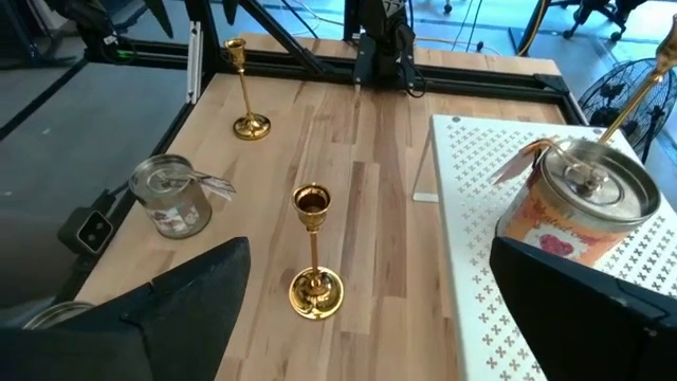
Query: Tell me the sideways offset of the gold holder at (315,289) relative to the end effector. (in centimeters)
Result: Left: 4.7 cm.
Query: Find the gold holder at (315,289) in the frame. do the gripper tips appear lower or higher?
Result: Higher.
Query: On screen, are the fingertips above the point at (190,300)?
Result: Yes.
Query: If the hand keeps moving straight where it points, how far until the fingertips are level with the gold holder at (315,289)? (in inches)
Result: 10.0 in.
